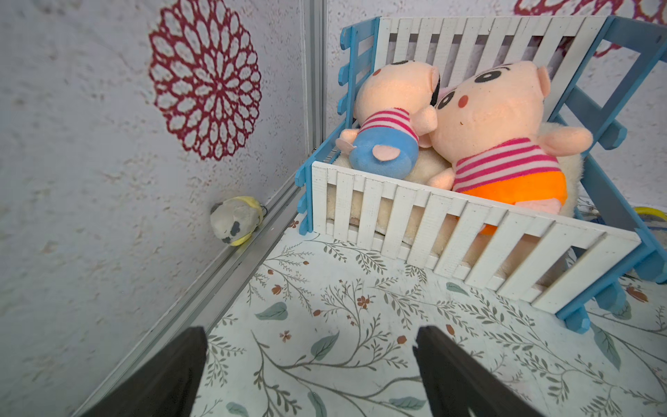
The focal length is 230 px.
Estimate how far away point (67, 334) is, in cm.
21.1
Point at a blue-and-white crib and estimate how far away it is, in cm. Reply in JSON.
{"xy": [469, 230], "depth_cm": 22.9}
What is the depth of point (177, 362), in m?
0.074
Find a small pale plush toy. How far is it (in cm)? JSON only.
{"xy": [236, 220], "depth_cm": 31.7}
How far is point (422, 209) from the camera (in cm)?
24.6
